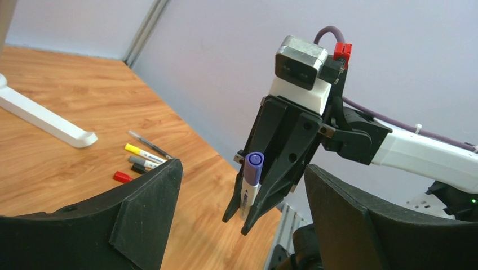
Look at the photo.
<question>Should a stitched panorama frame go on the right or left edge to reveal more space on the red cap located at (120, 177)'s side of the gripper?</question>
<answer>left</answer>
<question>In a horizontally flipped, selfie-style version of this photo, is the yellow-capped pen located at (130, 148) on the right or left?</question>
<answer>right</answer>
<question>Hit the red cap located at (120, 177) from its right side, as seen in the image: would it move toward the picture's middle?</question>
<answer>no</answer>
<question>If someone wants the gripper to touch the yellow-capped pen located at (130, 148), which way, left or right, should they move it in the camera's view?</question>
<answer>left</answer>
